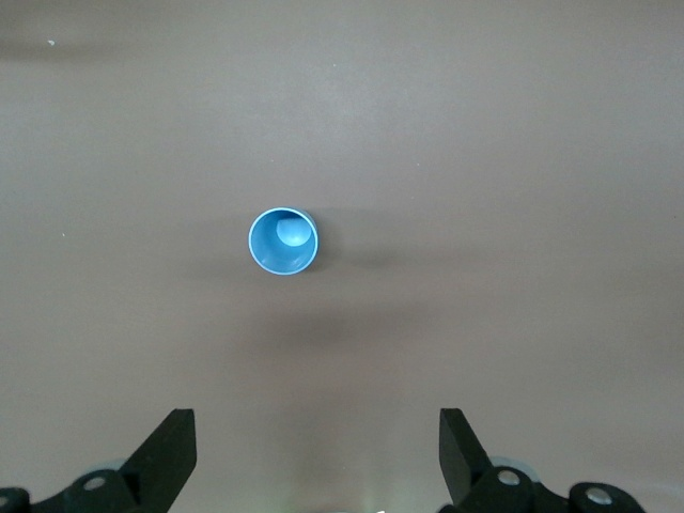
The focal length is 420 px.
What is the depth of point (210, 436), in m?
0.648
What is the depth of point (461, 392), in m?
0.624
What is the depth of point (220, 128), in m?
0.538
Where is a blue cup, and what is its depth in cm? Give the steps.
Location: (283, 234)
Opposite edges: (248, 241), (317, 241)
Span in the image = 317 − 248 = 69 px
Real span ≈ 9.0 cm
Depth = focal length × real span ÷ span in the image = 420 × 9.0 ÷ 69 = 54.8 cm
